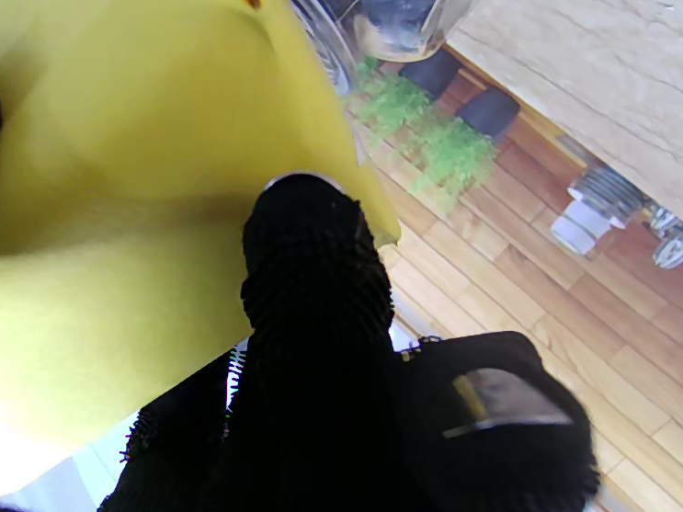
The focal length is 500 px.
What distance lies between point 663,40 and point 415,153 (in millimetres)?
313

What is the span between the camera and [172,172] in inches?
3.34

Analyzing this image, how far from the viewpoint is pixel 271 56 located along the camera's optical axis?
8.6 cm

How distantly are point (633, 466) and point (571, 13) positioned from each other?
426mm

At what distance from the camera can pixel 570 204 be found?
0.558 metres

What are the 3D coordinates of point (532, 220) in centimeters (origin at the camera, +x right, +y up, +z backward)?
(19.5, 3.6, -56.0)

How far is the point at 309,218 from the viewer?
79mm

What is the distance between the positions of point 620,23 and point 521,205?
283 mm

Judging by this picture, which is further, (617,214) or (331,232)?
(617,214)

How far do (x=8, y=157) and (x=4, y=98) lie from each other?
0.012 meters

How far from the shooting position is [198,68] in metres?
0.081

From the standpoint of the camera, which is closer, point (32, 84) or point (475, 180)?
point (32, 84)

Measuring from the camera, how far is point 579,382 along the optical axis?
534 millimetres

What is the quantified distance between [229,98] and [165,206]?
22 mm

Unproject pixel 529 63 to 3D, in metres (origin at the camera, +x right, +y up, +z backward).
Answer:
(0.134, 0.139, -0.396)

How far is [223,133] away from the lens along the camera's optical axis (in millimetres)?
86

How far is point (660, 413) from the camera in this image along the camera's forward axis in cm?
52.1

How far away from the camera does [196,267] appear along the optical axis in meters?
0.095

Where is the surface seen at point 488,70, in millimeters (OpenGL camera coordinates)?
(120, 155, -451)

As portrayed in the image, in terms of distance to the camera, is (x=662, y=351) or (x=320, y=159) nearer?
(x=320, y=159)
